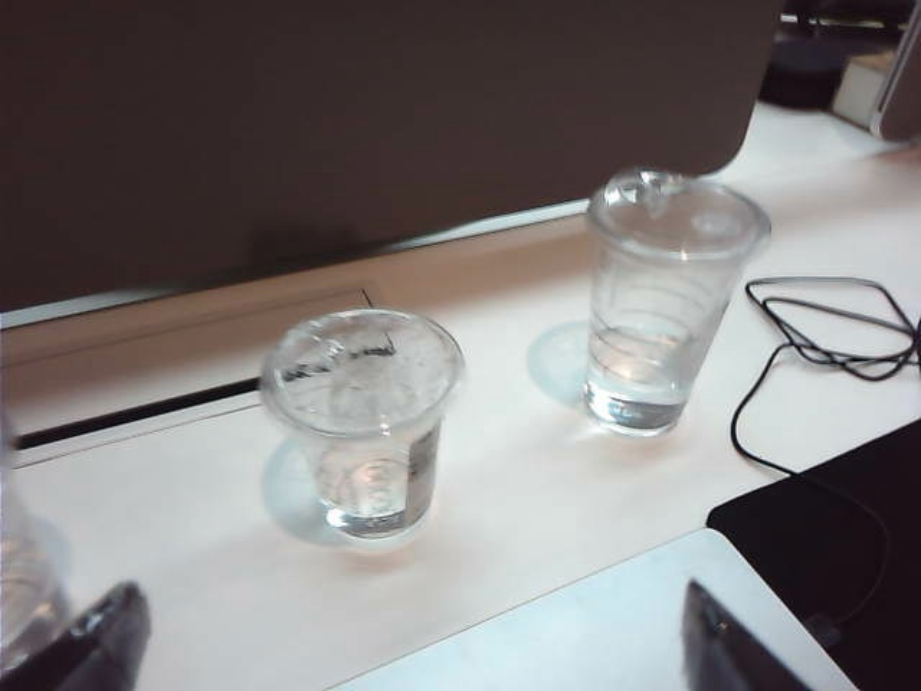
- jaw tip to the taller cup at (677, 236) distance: 28.2 cm
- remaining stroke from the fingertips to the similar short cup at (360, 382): 19.0 cm
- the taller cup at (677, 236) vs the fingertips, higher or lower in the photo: higher
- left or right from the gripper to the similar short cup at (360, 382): left
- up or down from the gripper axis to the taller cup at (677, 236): down
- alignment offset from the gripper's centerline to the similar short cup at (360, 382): 4.4 cm left, 8.0 cm down
